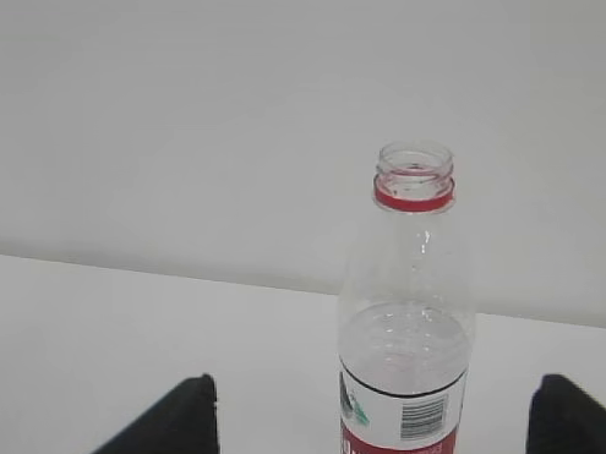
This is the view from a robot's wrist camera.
- If the gripper moves 6.8 centimetres in the direction it points, is it still short of the bottle, or not?
A: Yes
B: No
- A: Yes
- Which way is the bottle, left or right of the gripper jaws?
A: left
B: right
- B: right
